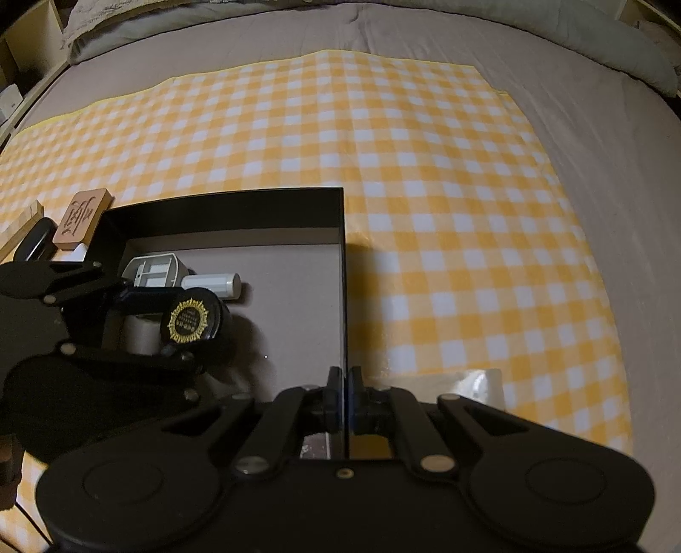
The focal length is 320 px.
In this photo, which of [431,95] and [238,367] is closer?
[238,367]

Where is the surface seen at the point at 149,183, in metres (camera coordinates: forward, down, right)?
(0.293, -0.126, -0.224)

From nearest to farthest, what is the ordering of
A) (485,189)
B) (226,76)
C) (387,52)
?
(485,189) → (226,76) → (387,52)

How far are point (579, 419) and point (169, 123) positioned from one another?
572 millimetres

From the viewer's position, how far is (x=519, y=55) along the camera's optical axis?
45.8cm

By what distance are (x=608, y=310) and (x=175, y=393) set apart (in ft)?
1.19

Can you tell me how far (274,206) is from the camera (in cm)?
21.3

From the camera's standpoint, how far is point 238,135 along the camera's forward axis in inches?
12.45

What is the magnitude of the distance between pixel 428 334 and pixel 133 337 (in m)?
0.24

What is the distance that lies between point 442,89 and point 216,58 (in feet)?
1.29

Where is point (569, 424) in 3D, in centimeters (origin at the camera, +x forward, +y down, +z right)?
(20.3, 10.9, 18.7)

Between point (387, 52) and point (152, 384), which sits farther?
point (387, 52)

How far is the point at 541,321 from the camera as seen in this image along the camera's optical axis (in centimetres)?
23.7

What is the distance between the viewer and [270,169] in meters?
0.29

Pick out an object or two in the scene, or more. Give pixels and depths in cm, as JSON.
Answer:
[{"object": "wooden block", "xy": [83, 219], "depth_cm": 25.5}, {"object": "jar", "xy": [192, 321], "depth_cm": 18.5}, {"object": "yellow checked cloth", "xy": [426, 170], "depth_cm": 29.6}]

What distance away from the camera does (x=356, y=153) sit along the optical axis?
0.30 meters

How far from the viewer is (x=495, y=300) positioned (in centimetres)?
24.3

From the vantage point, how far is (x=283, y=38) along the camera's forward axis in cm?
43.5
